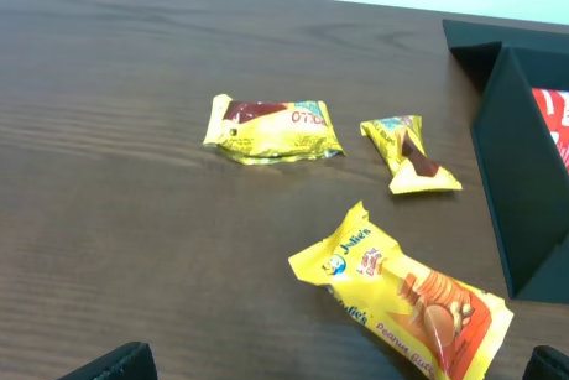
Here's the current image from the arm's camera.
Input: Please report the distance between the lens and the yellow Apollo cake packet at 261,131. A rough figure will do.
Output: About 12 in from the camera.
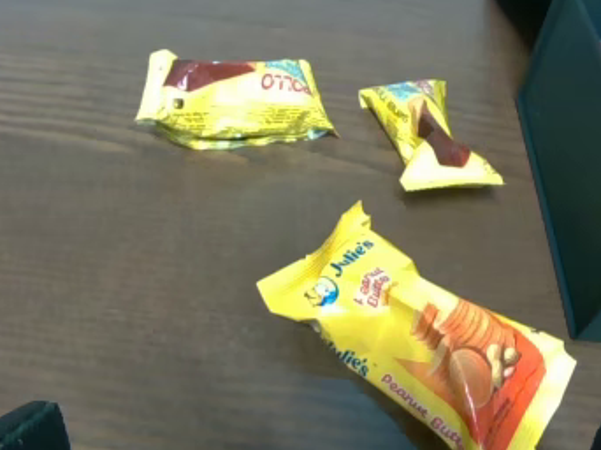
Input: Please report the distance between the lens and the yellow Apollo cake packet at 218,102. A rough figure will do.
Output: About 12 in from the camera.
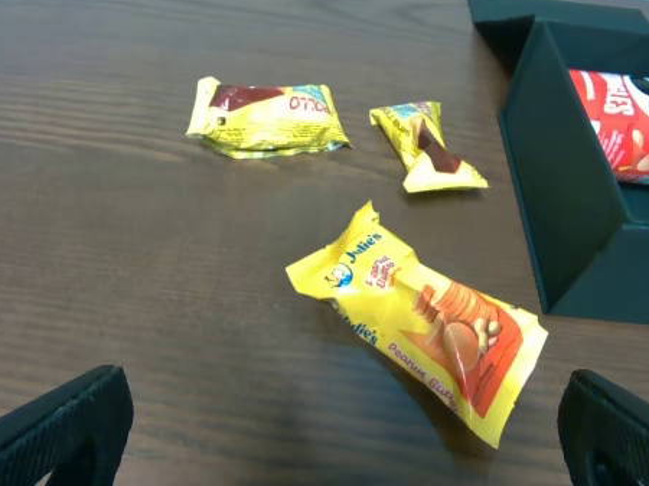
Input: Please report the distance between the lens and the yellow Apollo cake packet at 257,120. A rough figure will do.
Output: About 12 in from the camera.
